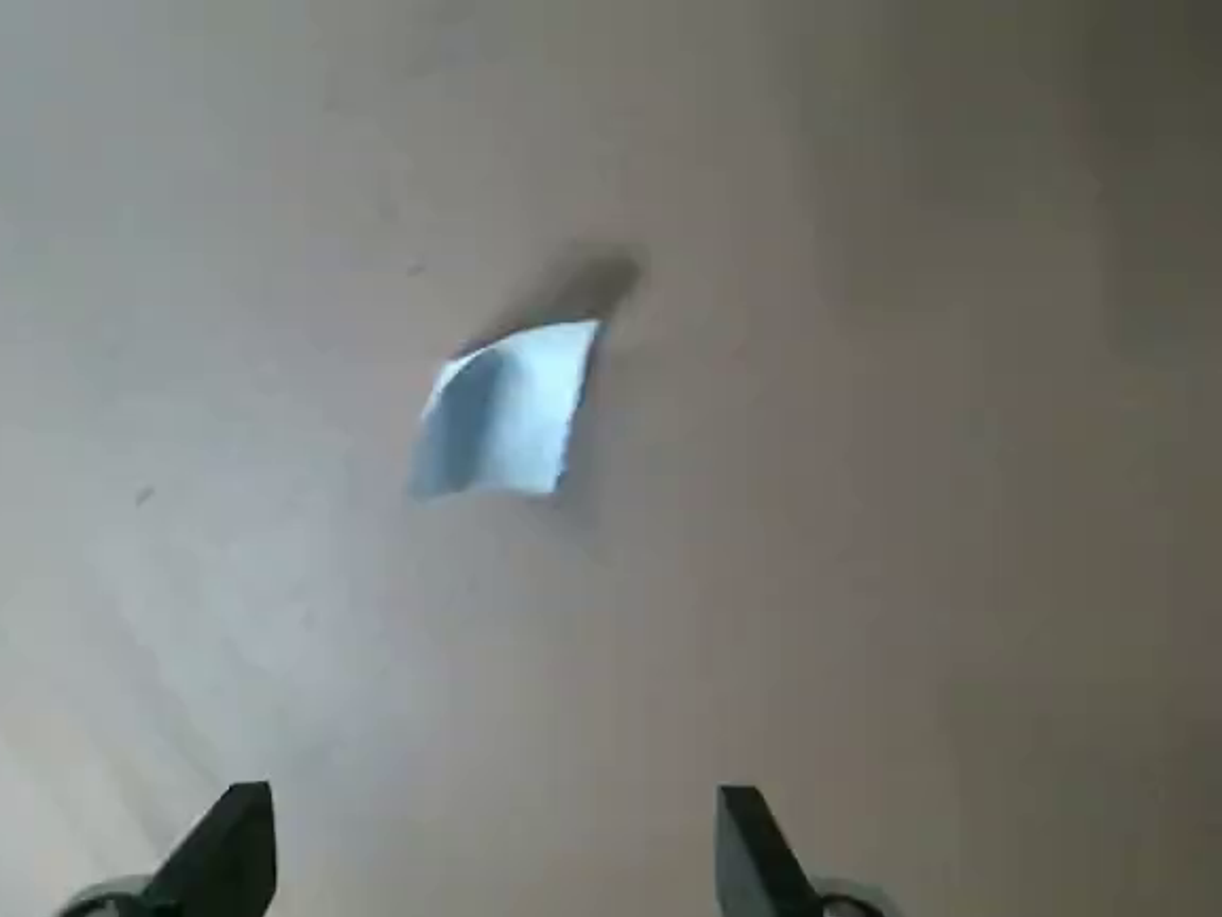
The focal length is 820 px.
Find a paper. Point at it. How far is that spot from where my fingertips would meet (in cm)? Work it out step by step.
Where the fingertips would meet: at (501, 801), depth ≈ 15.6 cm
Paper: at (497, 414), depth ≈ 28.3 cm
Forward = object depth − fingertip depth = 28.3 − 15.6 = 12.7 cm
Right of the fingertips ≈ -0.8 cm
Down from the fingertips ≈ -8.8 cm
Straight-line distance = √(forward² + right² + down²) = √(12.7² + (-0.8)² + (-8.8)²) = 15.5 cm
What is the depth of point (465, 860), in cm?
36.8
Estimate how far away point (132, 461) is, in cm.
31.5
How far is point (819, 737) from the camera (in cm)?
31.7
